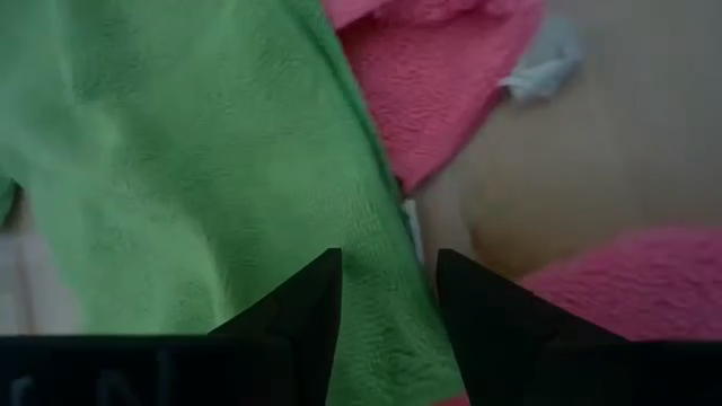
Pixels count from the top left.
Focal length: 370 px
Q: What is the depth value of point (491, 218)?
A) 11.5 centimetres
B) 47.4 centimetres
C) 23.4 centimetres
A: A)
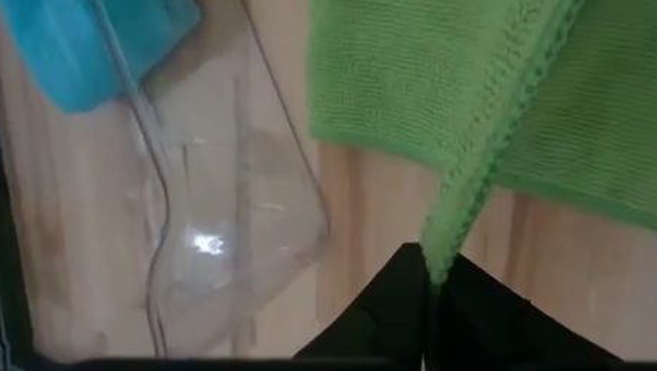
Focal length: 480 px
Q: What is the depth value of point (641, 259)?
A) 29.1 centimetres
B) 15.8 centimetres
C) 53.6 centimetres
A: B)
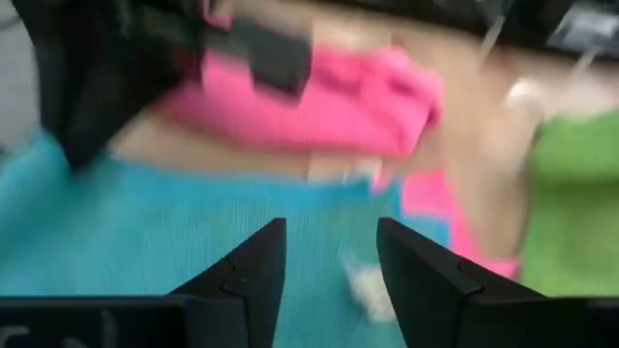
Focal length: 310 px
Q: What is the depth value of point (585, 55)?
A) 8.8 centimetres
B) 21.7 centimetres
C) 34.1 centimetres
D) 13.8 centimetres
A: C)
